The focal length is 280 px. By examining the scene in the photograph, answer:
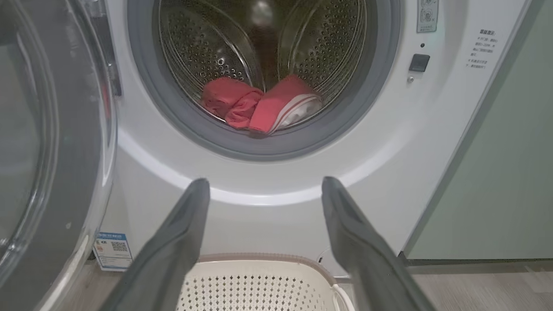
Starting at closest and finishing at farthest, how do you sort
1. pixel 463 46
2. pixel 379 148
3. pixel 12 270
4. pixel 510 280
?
pixel 12 270 < pixel 463 46 < pixel 379 148 < pixel 510 280

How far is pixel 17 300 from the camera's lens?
20.2 cm

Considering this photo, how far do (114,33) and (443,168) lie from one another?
0.524 meters

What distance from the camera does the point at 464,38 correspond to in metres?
0.361

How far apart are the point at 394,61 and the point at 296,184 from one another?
24.0 centimetres

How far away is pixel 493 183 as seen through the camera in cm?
51.5

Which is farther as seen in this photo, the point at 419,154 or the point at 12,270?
the point at 419,154

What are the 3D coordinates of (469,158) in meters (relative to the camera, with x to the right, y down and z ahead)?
(0.327, 0.005, 0.479)

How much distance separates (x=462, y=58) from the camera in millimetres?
374

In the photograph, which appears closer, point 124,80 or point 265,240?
point 124,80

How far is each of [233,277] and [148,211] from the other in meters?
0.197

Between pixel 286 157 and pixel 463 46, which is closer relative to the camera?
pixel 463 46

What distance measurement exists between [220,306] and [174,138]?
34.4 cm

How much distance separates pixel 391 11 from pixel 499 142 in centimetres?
29.7

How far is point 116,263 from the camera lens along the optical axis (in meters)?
0.572

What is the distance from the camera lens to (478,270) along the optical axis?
0.728 meters

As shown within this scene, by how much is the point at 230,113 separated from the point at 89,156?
0.283m

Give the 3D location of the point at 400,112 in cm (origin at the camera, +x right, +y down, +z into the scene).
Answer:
(18.7, -6.4, 43.2)

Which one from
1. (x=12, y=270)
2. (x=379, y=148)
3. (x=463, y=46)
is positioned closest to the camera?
(x=12, y=270)

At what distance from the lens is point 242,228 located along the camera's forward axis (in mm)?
521

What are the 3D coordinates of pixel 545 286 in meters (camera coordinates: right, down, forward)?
(0.705, 0.344, 0.697)

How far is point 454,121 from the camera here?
42.4 centimetres

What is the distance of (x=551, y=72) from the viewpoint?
40.7cm
